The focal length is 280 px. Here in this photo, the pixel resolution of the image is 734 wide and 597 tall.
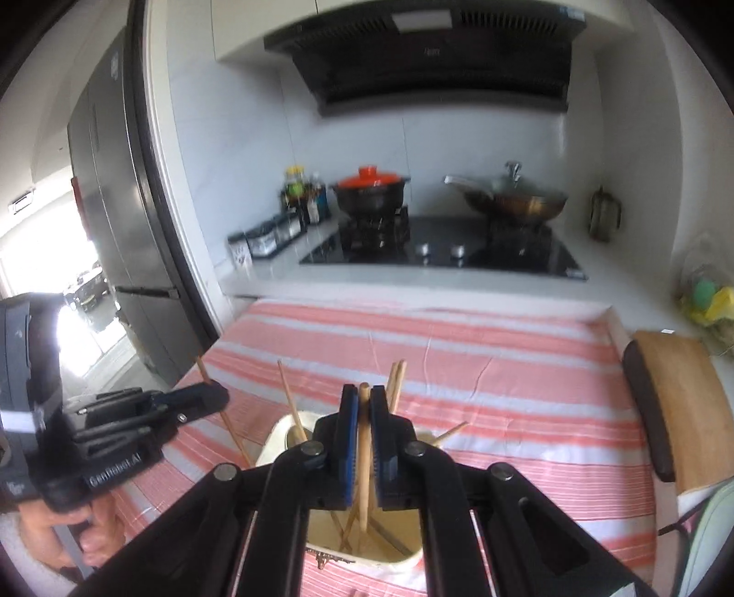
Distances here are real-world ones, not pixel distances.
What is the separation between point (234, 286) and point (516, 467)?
79.7 centimetres

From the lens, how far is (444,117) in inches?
30.61

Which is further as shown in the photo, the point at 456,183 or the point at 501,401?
the point at 456,183

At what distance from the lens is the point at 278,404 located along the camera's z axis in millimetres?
429

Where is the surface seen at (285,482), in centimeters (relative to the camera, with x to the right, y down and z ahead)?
(-2.0, 4.3, 6.3)

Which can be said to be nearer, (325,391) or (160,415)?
(160,415)

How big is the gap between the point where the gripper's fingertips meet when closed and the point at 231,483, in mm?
77

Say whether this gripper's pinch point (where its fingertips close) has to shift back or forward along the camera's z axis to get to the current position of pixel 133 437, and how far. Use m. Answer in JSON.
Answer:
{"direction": "back", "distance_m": 0.031}

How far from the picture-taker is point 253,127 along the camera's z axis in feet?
2.54

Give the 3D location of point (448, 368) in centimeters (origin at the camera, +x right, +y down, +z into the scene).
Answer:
(14.4, 8.4, 44.7)

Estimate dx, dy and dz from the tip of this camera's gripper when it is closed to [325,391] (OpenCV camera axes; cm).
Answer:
(-6.1, 8.3, 31.6)

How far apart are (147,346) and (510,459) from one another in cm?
174.1

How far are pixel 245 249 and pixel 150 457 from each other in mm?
757

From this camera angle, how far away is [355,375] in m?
0.47

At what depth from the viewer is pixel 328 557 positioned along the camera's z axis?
0.16 m

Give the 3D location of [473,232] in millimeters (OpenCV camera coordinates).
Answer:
(338, -258, 779)

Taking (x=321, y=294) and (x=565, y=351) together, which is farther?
(x=321, y=294)

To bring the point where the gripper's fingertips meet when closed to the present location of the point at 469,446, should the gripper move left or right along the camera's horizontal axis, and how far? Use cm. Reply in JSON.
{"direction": "right", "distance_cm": 14.0}

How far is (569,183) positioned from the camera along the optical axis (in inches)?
28.56

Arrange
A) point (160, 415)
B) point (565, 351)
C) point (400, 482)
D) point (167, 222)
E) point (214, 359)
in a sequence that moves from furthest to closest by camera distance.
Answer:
point (167, 222) > point (214, 359) > point (565, 351) > point (160, 415) > point (400, 482)

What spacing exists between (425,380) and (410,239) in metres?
0.48

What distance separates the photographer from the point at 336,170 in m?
1.02

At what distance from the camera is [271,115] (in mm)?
845

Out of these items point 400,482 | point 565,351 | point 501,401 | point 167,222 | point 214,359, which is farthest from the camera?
point 167,222

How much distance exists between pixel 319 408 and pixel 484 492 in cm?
37.6

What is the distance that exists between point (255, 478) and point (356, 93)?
104.3cm

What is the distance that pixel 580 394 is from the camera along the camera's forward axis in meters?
0.34
